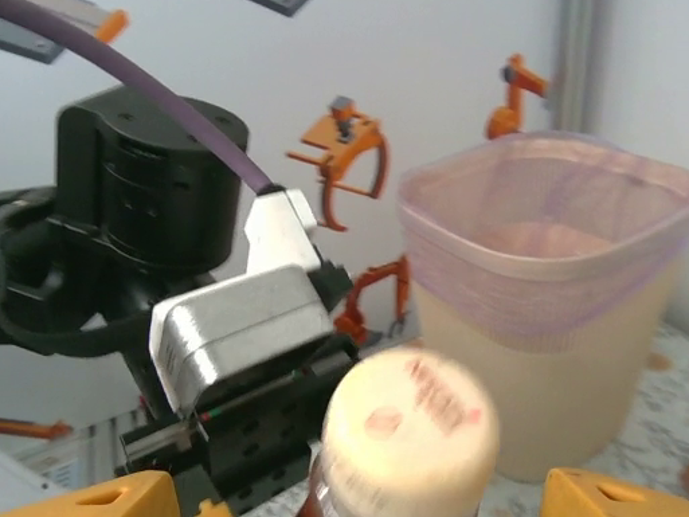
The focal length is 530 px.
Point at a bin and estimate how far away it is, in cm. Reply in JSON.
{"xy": [547, 238], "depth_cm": 65.3}
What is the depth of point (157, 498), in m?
0.086
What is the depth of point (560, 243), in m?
0.641
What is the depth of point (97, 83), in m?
0.566
